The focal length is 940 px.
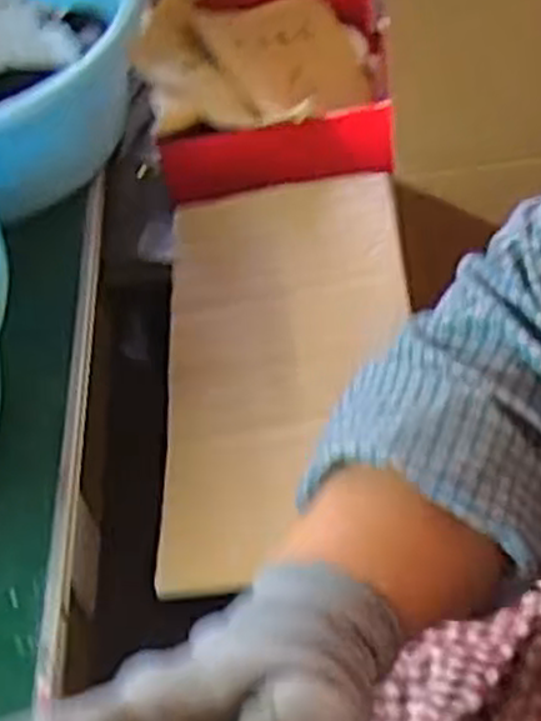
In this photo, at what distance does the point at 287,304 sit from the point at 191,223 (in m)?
0.132

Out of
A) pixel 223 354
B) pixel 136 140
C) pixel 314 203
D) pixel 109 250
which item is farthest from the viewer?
pixel 136 140

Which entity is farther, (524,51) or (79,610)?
(524,51)

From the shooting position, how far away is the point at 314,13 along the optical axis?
1.090 metres

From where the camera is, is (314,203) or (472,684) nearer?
(472,684)

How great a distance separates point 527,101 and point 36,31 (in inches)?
19.43

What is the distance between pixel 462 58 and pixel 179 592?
517 millimetres

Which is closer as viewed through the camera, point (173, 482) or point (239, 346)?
point (173, 482)

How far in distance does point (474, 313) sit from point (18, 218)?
1.937 feet

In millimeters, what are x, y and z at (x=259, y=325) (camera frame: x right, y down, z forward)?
(-10, -28, 784)

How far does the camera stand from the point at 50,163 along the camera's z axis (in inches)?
33.02

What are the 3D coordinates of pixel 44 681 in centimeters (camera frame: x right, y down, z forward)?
(-14.0, 19.8, 56.5)

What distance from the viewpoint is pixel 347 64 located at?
1058 millimetres

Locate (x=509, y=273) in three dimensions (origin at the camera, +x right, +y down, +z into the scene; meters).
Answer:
(0.094, -0.034, 0.379)

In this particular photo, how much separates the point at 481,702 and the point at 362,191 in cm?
53.2

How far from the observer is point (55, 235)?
90.3cm

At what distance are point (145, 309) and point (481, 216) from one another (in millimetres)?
340

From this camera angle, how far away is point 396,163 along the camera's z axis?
2.819ft

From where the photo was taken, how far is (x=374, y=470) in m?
0.348

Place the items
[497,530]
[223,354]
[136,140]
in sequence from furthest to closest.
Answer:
[136,140] → [223,354] → [497,530]

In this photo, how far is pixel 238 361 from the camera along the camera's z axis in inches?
30.16

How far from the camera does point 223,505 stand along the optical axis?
0.666m

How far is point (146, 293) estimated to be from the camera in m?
0.971
